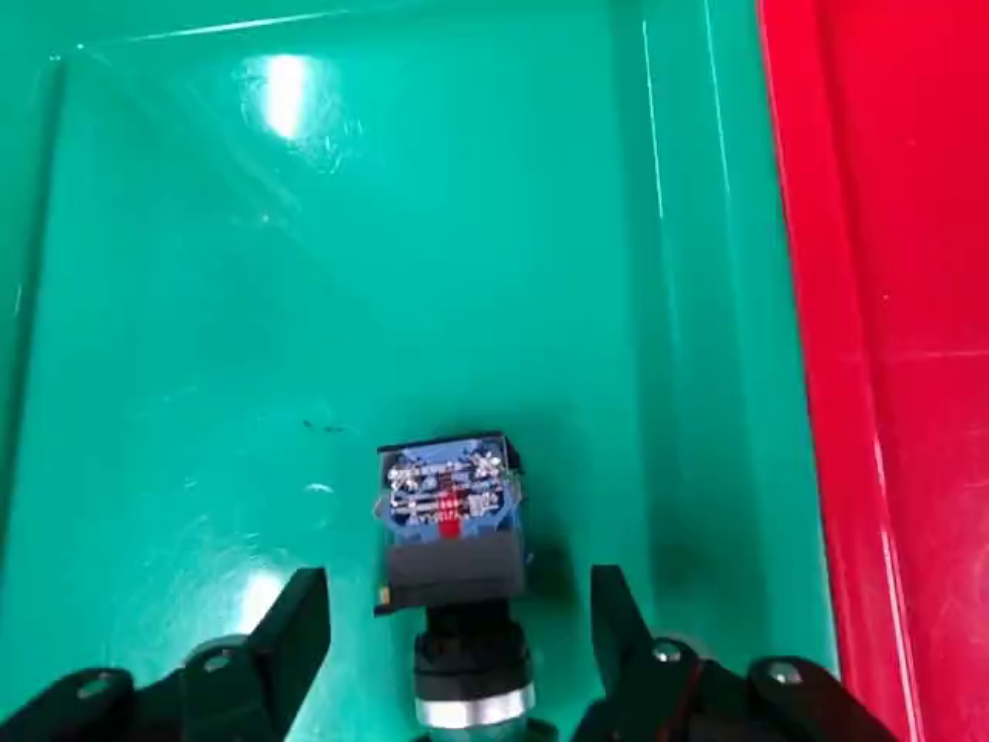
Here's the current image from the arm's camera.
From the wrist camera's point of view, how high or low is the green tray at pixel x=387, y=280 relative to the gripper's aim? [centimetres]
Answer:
I'd say 8.0 cm up.
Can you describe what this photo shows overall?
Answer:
The camera looks down past two black gripper fingers at a shiny green tray-like surface. A small part with a blue and grey boxy end, a black neck and a silver ring sits between the fingers. A red surface with a raised edge runs along the right side.
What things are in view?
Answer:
Green tray, red tray-like surface, small blue and black part, two black gripper fingers
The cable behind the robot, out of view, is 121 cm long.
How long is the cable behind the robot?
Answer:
The cable is 121 cm long.
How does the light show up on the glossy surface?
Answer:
It makes bright white reflections, with one near the upper left and another near the lower left.
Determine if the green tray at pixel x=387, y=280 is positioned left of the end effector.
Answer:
yes
